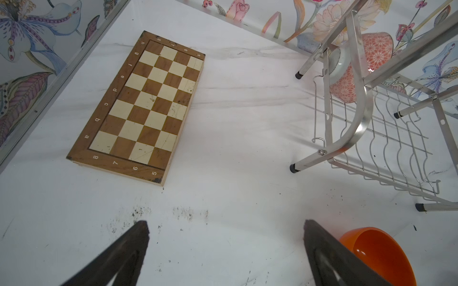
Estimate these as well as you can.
How far past the fingertips, in the pointing direction, is the glossy orange bowl seen at (369,242)? Use cm.
Roughly 10.1 cm.
Gripper needs to face the glossy orange bowl seen at (369,242). What's the shift across and up/down? Use cm.
Right 23.5 cm, then down 17.3 cm.
am i left of the brown-and-cream chessboard seen at (126,143)
No.
Given the gripper's current pointing direction, how far ahead of the fingertips is the brown-and-cream chessboard seen at (126,143)? Use cm.
Roughly 13.7 cm.
